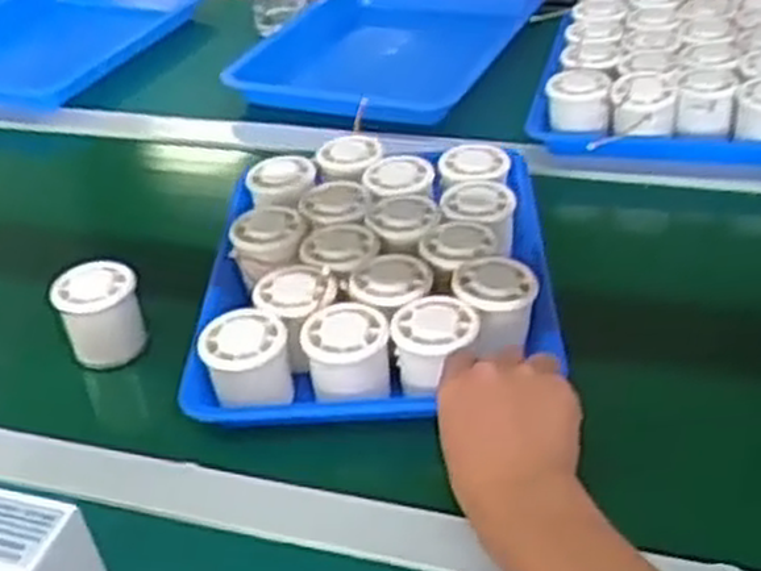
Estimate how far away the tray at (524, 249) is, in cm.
77.5
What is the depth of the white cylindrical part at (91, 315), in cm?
75.8
